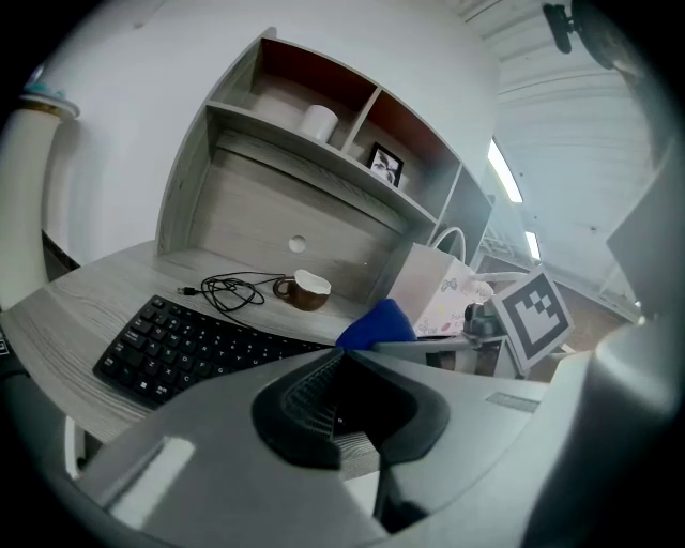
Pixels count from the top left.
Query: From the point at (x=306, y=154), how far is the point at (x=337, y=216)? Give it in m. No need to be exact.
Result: 0.19 m.
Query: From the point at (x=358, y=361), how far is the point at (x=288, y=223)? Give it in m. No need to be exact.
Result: 0.42 m.
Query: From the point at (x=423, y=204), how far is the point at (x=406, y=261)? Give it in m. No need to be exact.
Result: 0.24 m.
